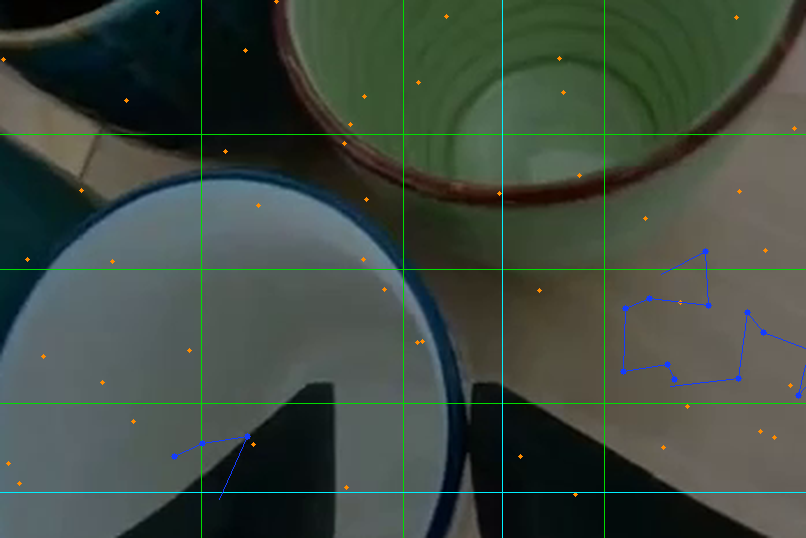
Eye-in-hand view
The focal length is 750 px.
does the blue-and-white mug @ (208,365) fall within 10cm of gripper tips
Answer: Yep
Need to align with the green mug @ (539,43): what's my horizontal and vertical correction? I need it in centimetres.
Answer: Right: 4.2cm, up: 5.0cm
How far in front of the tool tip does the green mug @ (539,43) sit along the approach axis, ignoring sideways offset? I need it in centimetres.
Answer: ~11.8cm
